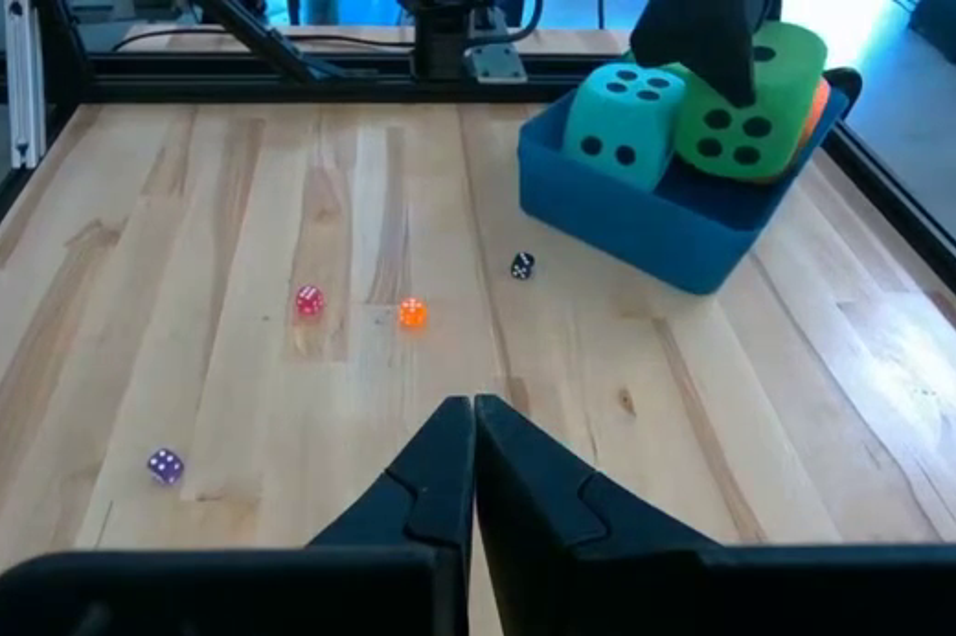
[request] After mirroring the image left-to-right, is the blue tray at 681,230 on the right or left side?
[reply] left
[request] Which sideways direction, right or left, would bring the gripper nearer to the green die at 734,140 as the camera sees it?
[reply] right
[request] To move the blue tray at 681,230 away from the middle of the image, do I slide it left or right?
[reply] right
